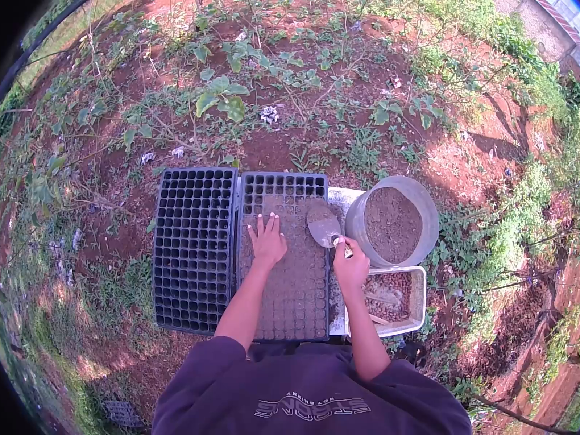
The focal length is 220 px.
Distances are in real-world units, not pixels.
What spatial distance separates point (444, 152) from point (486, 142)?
40.46 inches

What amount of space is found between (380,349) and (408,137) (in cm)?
178.2

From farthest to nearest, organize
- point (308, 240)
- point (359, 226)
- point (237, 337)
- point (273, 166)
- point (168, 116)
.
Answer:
point (168, 116) > point (273, 166) > point (308, 240) > point (359, 226) > point (237, 337)

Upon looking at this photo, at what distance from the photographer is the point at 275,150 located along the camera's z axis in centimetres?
147.2

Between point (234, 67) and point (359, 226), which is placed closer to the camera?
point (359, 226)

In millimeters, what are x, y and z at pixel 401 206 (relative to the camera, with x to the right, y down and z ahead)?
(349, -36, 637)

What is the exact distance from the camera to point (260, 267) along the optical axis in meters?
0.49

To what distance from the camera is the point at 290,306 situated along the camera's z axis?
62.1cm

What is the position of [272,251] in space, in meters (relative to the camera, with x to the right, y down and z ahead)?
(-0.044, 0.083, 0.540)

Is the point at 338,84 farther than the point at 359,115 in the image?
No

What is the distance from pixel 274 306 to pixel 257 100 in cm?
166.6

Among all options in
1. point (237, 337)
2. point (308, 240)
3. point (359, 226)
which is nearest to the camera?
point (237, 337)

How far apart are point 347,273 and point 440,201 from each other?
63.93 inches

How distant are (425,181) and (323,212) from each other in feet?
4.57

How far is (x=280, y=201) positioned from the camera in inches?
26.88

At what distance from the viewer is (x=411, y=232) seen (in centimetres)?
61.7

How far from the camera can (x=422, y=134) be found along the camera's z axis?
65.18 inches

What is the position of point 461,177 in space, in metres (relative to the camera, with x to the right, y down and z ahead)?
(1.653, -0.397, 1.657)

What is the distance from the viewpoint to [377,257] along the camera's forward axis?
1.852 ft

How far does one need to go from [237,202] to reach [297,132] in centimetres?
103.7

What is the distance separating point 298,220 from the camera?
26.57 inches

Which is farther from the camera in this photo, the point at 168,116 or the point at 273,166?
the point at 168,116

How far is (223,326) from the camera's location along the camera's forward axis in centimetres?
37.3
